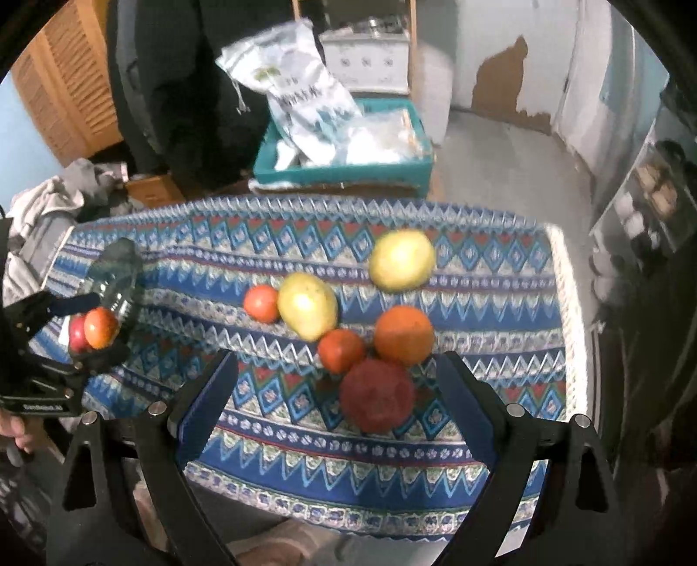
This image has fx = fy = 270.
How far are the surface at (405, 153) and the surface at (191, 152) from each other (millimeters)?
About 520 mm
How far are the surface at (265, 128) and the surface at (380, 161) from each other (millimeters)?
About 314 mm
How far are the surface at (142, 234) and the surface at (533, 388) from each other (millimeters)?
About 681 mm
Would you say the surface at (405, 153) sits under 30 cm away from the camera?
No
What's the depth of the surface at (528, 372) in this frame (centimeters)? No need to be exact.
About 24 cm
